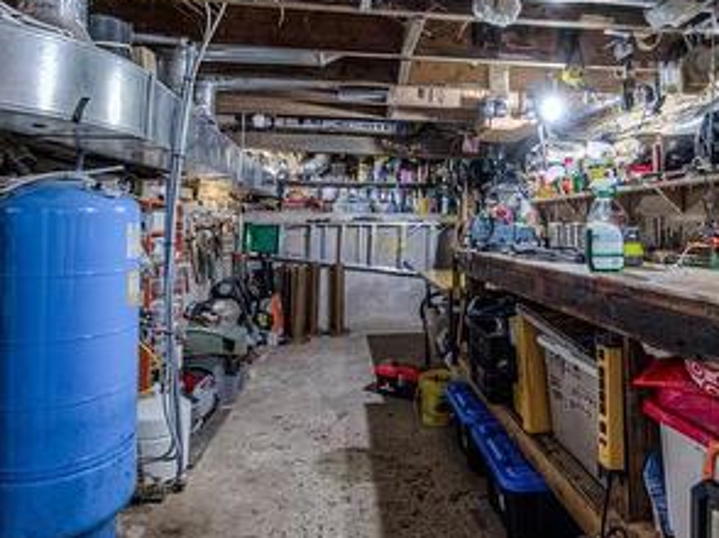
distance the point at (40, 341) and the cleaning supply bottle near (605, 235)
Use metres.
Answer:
I'd say 1.97 m.
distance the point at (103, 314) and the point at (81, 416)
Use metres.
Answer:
I'd say 0.37 m.
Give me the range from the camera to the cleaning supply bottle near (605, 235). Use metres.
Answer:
Maybe 2.09 m.
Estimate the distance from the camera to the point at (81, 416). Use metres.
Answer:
Its depth is about 2.27 m.
